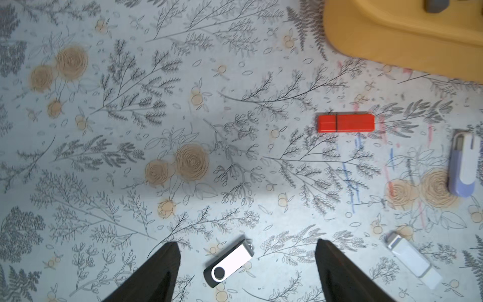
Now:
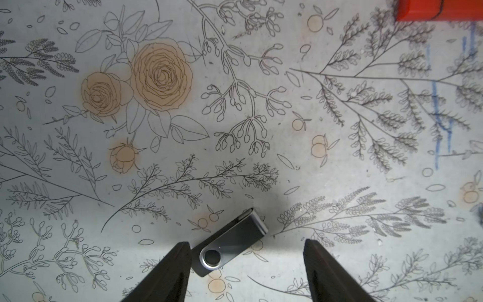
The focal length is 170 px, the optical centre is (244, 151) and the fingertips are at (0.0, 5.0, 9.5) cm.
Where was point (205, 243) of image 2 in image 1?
[215, 264]
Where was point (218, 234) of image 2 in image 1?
[223, 257]
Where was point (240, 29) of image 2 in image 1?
[235, 137]
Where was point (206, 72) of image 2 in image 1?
[216, 159]
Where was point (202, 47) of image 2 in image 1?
[214, 146]
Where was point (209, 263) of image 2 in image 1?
[217, 277]
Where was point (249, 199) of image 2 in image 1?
[242, 234]
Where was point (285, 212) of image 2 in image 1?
[264, 242]
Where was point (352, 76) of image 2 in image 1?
[297, 160]
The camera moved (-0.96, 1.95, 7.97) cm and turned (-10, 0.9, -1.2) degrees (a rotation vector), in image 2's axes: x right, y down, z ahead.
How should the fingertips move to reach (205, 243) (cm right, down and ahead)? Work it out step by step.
Same point in image 1: (215, 264)
Lens distortion: small, but non-square pixels can throw off triangulation
Depth by eye ≈ 11.0 cm
Right of the camera ≈ -2.5 cm
Down from the camera ≈ 5.6 cm
From the fingertips = (right, down, depth) - fingertips = (-2.5, 5.6, 11.0) - (0.0, 5.0, 9.5) = (-2.5, 0.6, 1.5) cm
Would closing now pinch that exact spot? maybe
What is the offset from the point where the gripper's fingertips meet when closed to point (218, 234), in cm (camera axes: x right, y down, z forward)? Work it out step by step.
Same point in image 1: (223, 257)
Lens distortion: small, but non-square pixels can throw off triangulation
Depth by eye ≈ 10.9 cm
Right of the camera ≈ -1.7 cm
Down from the camera ≈ 5.0 cm
From the fingertips = (right, down, depth) - fingertips = (-1.7, 5.0, 10.9) - (0.0, 5.0, 9.5) = (-1.7, 0.0, 1.4) cm
Would closing now pinch that exact spot? maybe
